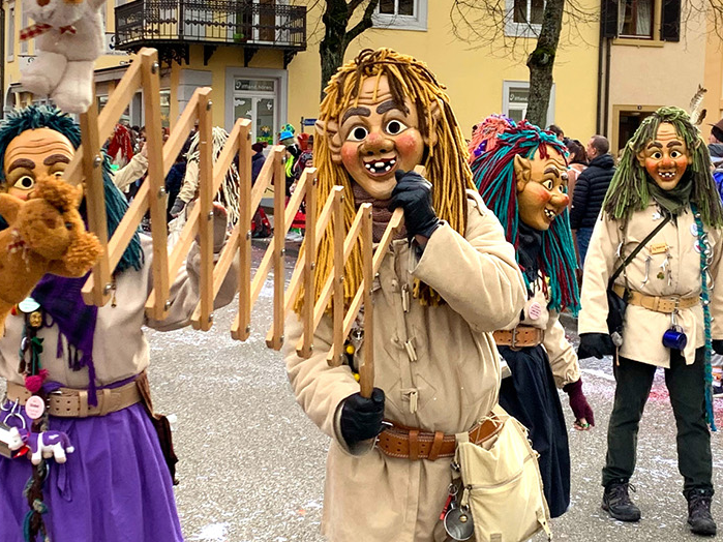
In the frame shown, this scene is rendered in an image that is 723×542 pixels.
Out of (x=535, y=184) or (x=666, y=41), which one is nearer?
(x=535, y=184)

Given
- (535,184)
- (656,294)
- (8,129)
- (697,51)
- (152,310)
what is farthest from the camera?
(697,51)

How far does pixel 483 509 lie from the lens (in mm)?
3036

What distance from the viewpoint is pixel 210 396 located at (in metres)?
8.63

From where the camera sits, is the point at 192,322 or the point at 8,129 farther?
the point at 8,129

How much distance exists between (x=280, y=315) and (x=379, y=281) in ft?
1.52

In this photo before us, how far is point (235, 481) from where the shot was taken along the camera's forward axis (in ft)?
21.2

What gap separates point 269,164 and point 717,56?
23687 millimetres

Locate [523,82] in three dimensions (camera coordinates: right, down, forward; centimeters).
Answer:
(442, -514, 3247)

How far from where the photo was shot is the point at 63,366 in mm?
3357

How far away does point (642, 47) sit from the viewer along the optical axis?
32.3 m

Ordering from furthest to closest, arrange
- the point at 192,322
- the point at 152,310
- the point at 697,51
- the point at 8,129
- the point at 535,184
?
the point at 697,51
the point at 535,184
the point at 8,129
the point at 192,322
the point at 152,310

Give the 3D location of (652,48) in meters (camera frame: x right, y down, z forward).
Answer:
(7.94, -6.09, 32.30)

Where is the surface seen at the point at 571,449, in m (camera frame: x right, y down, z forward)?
(1.26, 1.07, 7.18)

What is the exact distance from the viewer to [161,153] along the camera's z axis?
213 cm

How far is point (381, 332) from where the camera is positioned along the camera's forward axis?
3.06 meters

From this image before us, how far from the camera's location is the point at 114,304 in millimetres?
3317

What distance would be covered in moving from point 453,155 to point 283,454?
407 centimetres

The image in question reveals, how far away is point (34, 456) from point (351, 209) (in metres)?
1.11

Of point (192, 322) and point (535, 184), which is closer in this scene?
point (192, 322)

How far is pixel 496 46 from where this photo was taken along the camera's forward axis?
3190cm

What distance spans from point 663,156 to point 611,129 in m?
28.2

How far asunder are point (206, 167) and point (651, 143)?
12.8 feet
